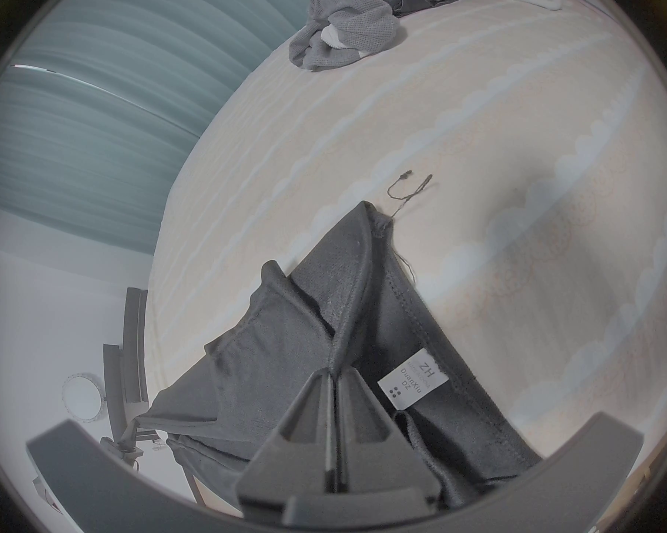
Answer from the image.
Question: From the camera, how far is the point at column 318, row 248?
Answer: about 12.3 centimeters

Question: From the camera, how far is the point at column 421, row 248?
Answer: about 9.8 centimeters

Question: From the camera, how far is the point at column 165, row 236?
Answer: about 64.1 centimeters

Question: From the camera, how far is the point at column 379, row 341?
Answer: about 9.3 centimeters

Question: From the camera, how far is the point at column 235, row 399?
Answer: about 14.3 centimeters

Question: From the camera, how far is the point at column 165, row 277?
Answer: about 46.0 centimeters

